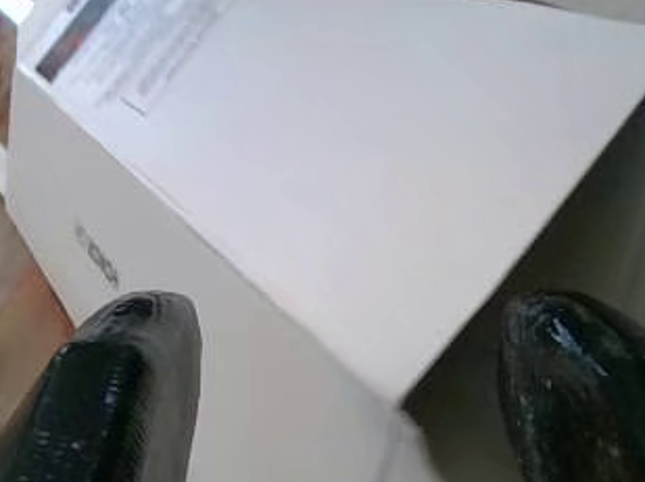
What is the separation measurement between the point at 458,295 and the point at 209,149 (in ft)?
0.299

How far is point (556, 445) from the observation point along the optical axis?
8.5 cm

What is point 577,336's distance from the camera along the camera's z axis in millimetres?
83

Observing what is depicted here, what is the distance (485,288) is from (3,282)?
24.7 cm

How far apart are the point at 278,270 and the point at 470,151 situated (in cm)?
3.8

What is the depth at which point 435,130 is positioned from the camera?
0.445 feet

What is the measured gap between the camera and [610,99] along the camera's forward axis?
11.2 cm

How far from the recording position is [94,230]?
0.762 ft

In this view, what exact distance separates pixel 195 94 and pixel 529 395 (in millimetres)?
138

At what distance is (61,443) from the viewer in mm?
65

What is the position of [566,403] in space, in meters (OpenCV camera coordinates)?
(0.023, 0.016, 0.082)

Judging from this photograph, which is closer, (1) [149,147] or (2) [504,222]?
(2) [504,222]

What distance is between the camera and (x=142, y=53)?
24.2 centimetres

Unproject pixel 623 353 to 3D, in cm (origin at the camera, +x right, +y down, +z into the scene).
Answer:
(2.7, 1.0, 7.8)

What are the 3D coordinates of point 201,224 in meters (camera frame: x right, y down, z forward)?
(-0.024, -0.003, 0.169)

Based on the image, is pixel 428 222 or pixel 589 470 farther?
pixel 428 222

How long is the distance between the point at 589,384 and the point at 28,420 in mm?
49

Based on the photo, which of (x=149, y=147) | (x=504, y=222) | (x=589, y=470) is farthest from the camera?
(x=149, y=147)

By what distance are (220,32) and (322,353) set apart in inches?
4.65

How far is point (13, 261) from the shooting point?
31.5cm

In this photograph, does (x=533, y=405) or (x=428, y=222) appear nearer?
(x=533, y=405)

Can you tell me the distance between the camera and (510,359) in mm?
97

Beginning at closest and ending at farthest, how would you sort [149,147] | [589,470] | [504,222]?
[589,470] → [504,222] → [149,147]
